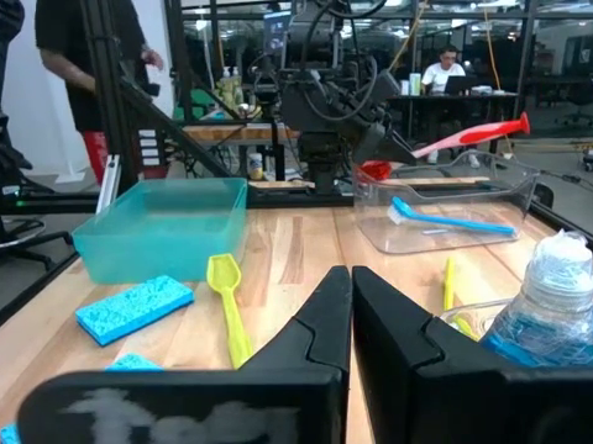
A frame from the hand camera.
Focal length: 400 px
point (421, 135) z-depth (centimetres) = 384
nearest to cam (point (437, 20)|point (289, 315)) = point (289, 315)
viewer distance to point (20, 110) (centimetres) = 375
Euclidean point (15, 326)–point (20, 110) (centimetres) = 414
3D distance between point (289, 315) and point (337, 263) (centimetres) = 13
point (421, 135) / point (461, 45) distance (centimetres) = 133
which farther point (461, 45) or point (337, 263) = point (461, 45)
